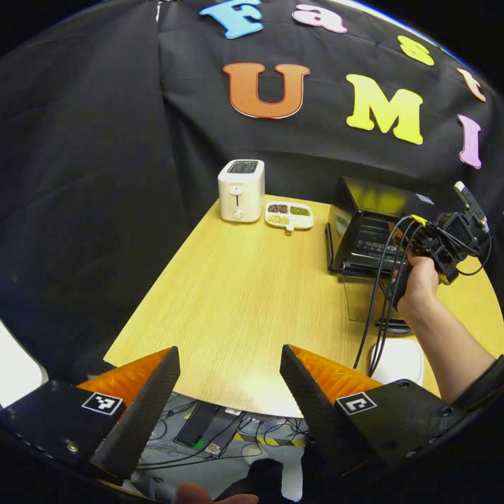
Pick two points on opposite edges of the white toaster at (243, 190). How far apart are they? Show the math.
Physical size ≈ 12.8 cm
Opposite edges: (219, 190), (264, 190)
Apparent size = 264 − 219 = 45 px
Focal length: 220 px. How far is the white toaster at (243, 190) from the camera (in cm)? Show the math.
Depth = focal length × physical size / apparent size = 220 × 12.8 / 45 = 62.6 cm
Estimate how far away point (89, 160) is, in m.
0.514
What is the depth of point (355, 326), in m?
0.389
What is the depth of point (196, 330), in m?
0.393
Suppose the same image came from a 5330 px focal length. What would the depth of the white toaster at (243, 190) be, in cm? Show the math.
Depth = focal length × physical size / apparent size = 5330 × 12.8 / 45 = 1516.1 cm
